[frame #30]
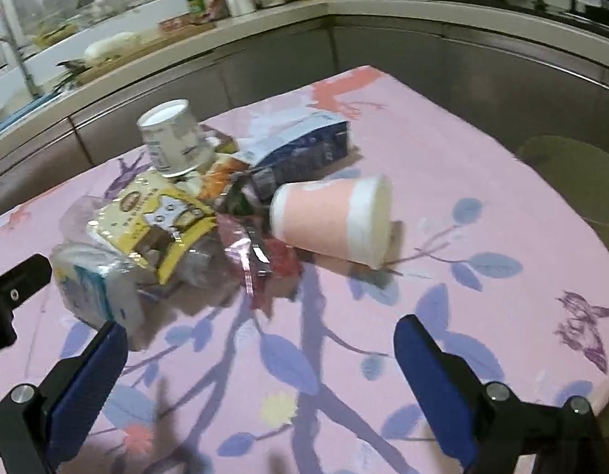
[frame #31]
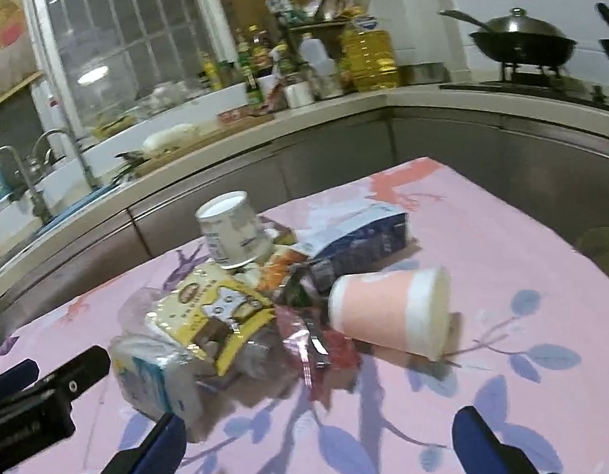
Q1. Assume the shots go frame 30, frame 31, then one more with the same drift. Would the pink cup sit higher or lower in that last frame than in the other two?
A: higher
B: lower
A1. B

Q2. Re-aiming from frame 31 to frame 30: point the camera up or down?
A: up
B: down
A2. B

